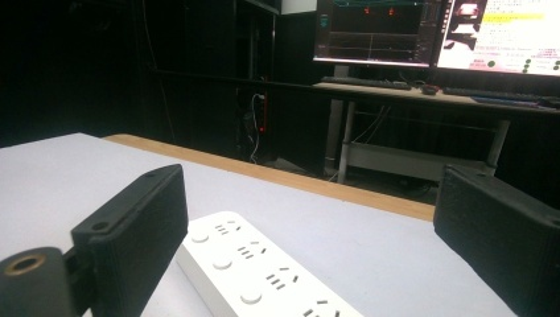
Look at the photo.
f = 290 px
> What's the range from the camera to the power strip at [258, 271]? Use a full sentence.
The camera is separated from the power strip at [258, 271] by 22.8 cm.
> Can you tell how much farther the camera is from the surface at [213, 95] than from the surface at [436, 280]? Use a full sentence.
Depth-wise, the surface at [213, 95] exceeds the surface at [436, 280] by 140.3 cm.
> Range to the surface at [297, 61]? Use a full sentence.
The surface at [297, 61] appears at a camera distance of 213.7 cm.
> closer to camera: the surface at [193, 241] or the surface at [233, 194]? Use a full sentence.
In the depth comparison of the surface at [193, 241] and the surface at [233, 194], the closer one is the surface at [193, 241].
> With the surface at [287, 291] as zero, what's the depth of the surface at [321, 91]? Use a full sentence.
Behind the surface at [287, 291], at a greater camera distance, sits the surface at [321, 91], by 91.4 cm.
